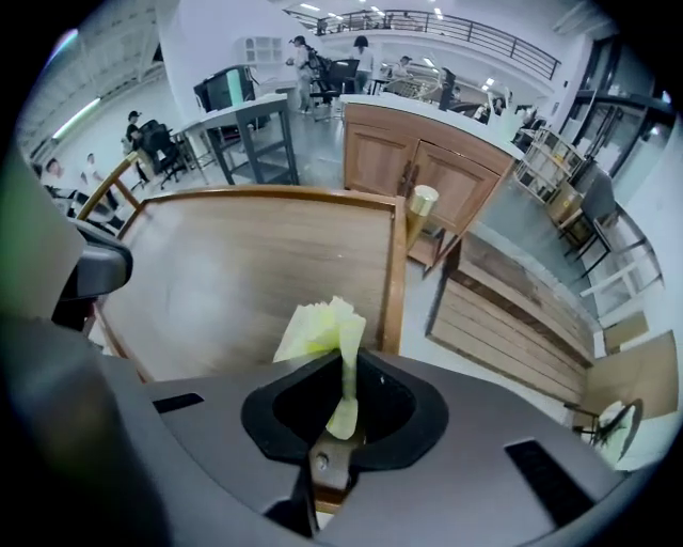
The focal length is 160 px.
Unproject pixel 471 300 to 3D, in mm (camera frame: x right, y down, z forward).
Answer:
(658, 153, 747)

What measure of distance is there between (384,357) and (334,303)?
0.056 metres

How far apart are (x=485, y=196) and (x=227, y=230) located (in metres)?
0.673

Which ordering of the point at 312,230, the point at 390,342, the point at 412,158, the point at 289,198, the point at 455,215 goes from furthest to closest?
1. the point at 455,215
2. the point at 412,158
3. the point at 289,198
4. the point at 312,230
5. the point at 390,342

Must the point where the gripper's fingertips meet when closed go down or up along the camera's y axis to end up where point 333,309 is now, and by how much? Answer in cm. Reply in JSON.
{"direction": "up", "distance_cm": 2.5}

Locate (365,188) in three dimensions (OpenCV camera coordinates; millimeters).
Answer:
(69, -363, 651)

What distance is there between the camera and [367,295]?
5.33 inches

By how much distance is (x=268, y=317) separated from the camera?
0.126 meters

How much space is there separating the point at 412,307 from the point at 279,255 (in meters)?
0.813

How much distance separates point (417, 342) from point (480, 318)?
36.9 cm

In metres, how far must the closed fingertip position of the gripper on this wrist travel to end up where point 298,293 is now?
0.060

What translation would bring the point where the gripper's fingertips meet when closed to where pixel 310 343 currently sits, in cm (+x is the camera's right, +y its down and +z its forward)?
(-2.2, -0.1, 0.4)

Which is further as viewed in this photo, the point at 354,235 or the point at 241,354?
the point at 354,235

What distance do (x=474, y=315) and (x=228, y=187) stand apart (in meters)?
1.048

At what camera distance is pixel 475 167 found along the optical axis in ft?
1.195

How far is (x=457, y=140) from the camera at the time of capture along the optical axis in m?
0.339

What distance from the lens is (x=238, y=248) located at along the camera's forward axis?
0.530 feet

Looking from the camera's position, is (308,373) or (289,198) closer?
(308,373)

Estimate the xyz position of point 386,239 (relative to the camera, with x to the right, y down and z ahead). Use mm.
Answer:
(39, -34, 163)

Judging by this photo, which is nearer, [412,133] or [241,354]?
[241,354]

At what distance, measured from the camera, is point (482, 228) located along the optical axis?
79.8 cm

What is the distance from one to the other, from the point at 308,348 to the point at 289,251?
96mm

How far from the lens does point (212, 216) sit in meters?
0.189

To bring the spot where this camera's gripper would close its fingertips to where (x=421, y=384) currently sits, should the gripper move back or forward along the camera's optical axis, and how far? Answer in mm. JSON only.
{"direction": "back", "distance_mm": 45}

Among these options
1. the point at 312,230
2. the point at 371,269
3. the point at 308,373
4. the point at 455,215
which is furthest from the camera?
the point at 455,215

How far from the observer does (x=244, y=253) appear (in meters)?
0.158

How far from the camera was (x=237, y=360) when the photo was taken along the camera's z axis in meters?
0.108
